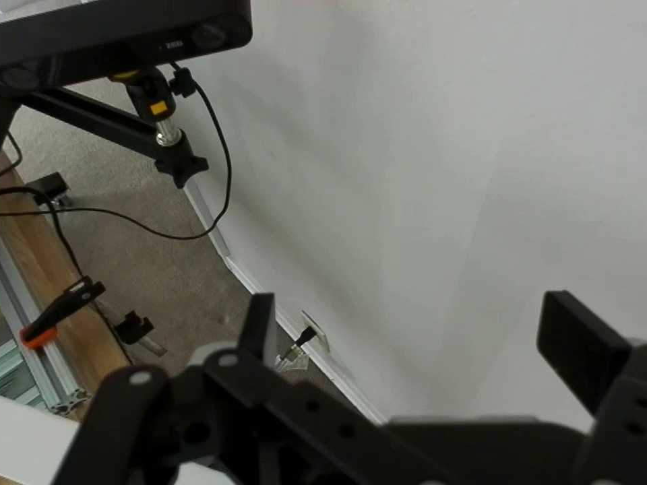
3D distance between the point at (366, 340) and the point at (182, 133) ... 21.1 in.
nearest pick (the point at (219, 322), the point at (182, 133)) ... The point at (182, 133).
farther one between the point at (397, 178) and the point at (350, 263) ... The point at (350, 263).
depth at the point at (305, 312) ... 42.9 in.
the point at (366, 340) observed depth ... 32.5 in.
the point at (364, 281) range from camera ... 24.8 in.
